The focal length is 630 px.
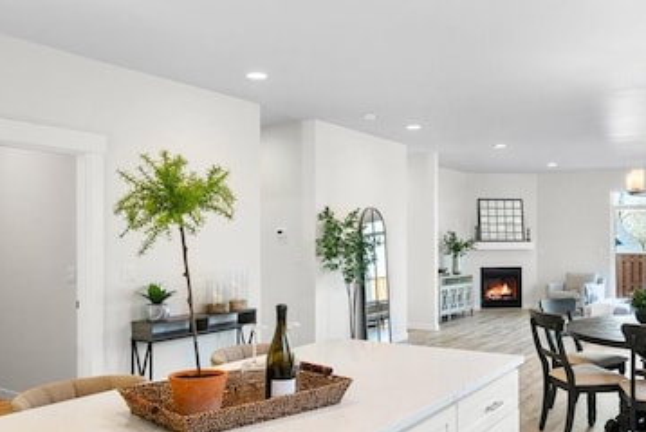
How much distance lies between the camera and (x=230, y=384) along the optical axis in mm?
2044

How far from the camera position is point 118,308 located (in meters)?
4.70

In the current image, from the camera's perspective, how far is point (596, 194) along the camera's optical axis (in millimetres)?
11772

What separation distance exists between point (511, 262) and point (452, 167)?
2520mm

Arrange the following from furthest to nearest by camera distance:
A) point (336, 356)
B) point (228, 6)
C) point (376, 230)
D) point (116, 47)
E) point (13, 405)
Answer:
1. point (376, 230)
2. point (116, 47)
3. point (228, 6)
4. point (336, 356)
5. point (13, 405)

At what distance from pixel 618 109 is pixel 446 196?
538cm

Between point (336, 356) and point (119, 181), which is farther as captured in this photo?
point (119, 181)

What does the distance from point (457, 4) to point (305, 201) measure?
3466 millimetres

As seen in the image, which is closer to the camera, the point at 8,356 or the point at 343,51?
the point at 343,51

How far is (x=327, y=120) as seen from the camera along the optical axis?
672 centimetres

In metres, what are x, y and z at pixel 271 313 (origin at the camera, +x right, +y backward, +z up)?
(-0.53, -6.58, -1.03)

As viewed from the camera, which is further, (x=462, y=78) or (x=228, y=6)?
(x=462, y=78)

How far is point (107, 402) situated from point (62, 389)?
352mm

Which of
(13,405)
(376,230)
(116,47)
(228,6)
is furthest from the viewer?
(376,230)

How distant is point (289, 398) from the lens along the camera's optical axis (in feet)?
5.71

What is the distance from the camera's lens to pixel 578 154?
9484mm

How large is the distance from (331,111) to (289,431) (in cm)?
493

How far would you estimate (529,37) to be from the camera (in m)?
4.01

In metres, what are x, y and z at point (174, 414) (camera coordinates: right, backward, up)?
(-0.38, -1.61, -0.51)

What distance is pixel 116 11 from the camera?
12.1ft

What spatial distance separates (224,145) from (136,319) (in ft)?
5.63

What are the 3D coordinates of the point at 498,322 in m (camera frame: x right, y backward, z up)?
(2.91, -10.21, -1.76)

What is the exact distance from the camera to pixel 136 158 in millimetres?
4864
